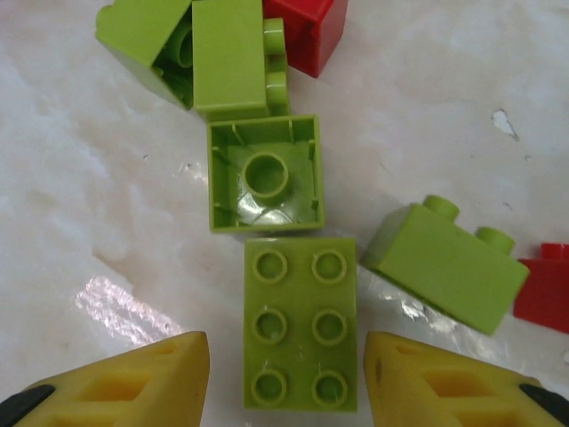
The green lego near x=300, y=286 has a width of 3.1 cm.
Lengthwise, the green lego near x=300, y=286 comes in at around 4.6 cm.
